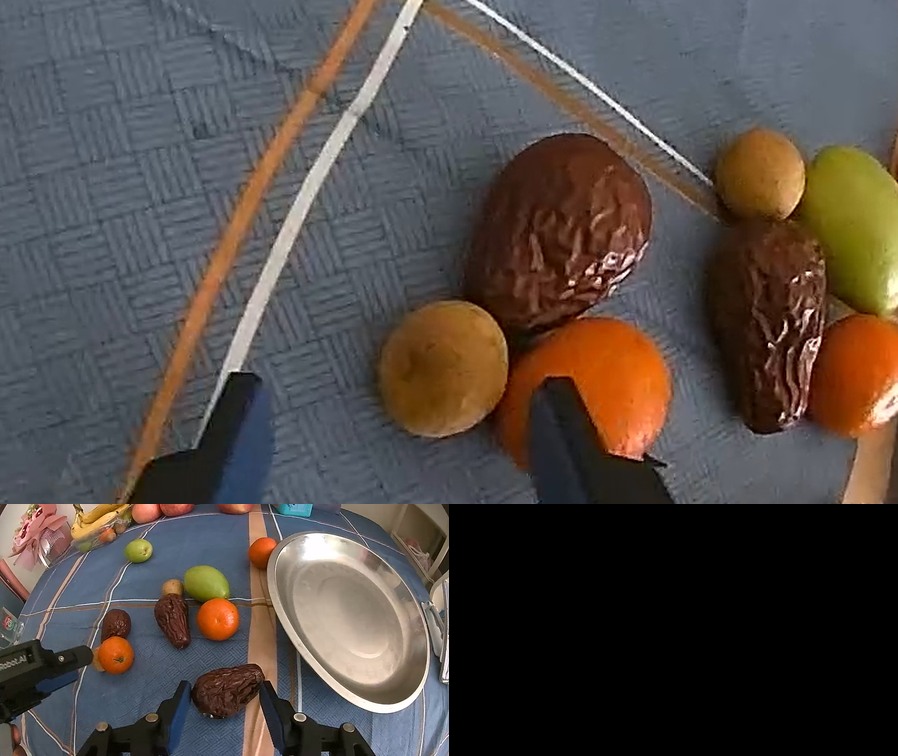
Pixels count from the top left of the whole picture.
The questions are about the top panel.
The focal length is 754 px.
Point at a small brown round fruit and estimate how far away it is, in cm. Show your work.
Location: (443, 368)
Edge pixels: (441, 301), (441, 438)
Apparent size = 438 - 301 = 137 px
Actual size: about 2.5 cm
Distance = focal length * actual size / apparent size = 754 * 2.5 / 137 = 13.8 cm
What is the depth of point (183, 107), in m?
0.140
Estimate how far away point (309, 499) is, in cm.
13.1
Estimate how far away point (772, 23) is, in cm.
21.9
